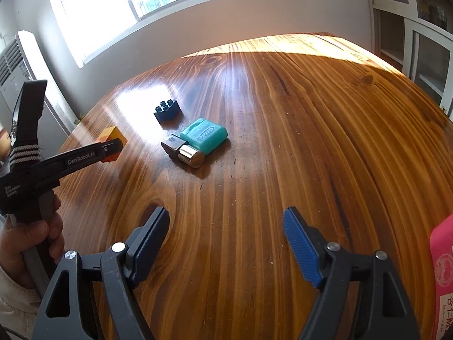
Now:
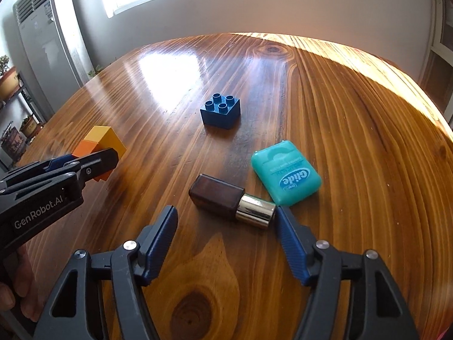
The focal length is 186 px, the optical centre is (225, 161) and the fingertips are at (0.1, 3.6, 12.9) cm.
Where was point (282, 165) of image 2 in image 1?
[197, 130]
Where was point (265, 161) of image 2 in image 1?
[187, 132]
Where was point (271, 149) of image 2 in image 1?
[191, 125]
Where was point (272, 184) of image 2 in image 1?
[192, 141]
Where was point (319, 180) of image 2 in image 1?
[223, 130]
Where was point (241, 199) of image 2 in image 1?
[182, 147]
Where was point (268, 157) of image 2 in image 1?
[189, 130]
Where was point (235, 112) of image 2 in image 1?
[175, 108]
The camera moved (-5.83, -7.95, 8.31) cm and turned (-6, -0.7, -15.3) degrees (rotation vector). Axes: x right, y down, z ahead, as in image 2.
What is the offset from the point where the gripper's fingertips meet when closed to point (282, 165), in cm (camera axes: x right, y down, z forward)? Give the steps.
Same point in image 1: (197, 130)
Lens distortion: small
With the camera's turn undone = (197, 130) rotated by (6, 0.7, 15.3) degrees = (211, 104)
Parallax in x = 211 - 282 = -71 px
Pixels from centre = 211 - 225 = -14 px
Depth = (focal length × move right - pixels from centre × move ahead) / parallax = (186 × (-5.83) - (-14) × 8.31) / (-71) = (-1084.38 - (-116.34)) / (-71) = -968.04 / (-71) = 13.6 cm
Right of the camera ≈ 4.4 cm
Down from the camera ≈ 0.3 cm
Offset = (right, down, depth) - fingertips = (4.4, 0.3, 13.6) - (0.1, 3.6, 12.9) = (4.3, -3.3, 0.7) cm
Between the fingers? no
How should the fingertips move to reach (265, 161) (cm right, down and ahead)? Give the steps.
Same point in image 1: (187, 132)
Lens distortion: small
With the camera's turn undone = (187, 132) rotated by (6, 0.7, 15.3) degrees = (200, 103)
Parallax in x = 200 - 265 = -65 px
Pixels from centre = 200 - 225 = -25 px
Depth = (focal length × move right - pixels from centre × move ahead) / parallax = (186 × (-5.83) - (-25) × 8.31) / (-65) = (-1084.38 - (-207.75)) / (-65) = -876.63 / (-65) = 13.5 cm
Right of the camera = (x - centre x) × depth / focal length = (265 - 225) × 13.5 / 186 = 2.9 cm
Down from the camera = (y - centre y) × depth / focal length = (161 - 161) × 13.5 / 186 = 0.0 cm
Offset = (right, down, depth) - fingertips = (2.9, 0.0, 13.5) - (0.1, 3.6, 12.9) = (2.8, -3.6, 0.6) cm
Between the fingers? no
